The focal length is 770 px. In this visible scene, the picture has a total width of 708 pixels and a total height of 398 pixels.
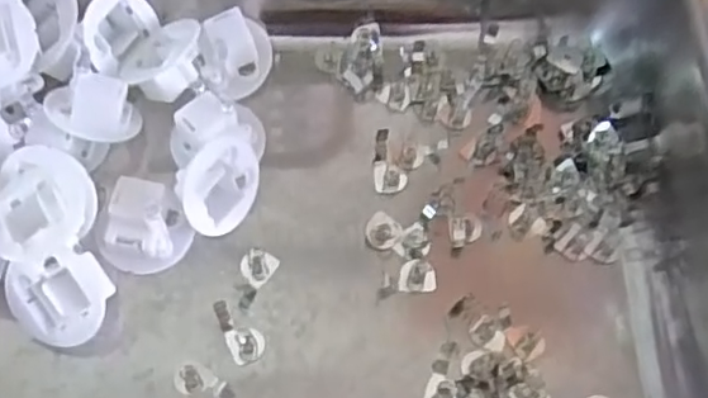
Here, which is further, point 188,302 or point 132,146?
point 132,146

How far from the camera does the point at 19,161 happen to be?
9.48 inches

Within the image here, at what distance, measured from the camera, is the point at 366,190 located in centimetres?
26.9

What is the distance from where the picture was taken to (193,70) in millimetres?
277

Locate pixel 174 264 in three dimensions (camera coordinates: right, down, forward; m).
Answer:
(-0.060, 0.022, 0.252)

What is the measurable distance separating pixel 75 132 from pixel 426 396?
14.5cm

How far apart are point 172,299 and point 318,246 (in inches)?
2.03

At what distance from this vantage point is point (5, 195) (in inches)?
9.33

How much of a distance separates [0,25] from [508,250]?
0.600 ft

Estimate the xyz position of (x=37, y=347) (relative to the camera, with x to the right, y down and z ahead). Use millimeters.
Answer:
(-101, 48, 236)

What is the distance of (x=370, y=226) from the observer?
0.859ft

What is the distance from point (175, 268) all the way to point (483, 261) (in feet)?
0.34

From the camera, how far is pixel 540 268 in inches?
10.40

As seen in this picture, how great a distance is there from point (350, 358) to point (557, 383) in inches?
2.61

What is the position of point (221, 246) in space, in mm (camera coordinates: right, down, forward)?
(-45, 16, 257)

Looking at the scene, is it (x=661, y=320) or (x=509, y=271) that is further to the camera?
(x=509, y=271)

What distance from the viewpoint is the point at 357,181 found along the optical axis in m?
0.27

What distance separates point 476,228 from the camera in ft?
0.87

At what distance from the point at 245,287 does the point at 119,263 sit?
1.66 inches

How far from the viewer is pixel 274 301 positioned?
0.25 metres

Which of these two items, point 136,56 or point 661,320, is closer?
point 661,320
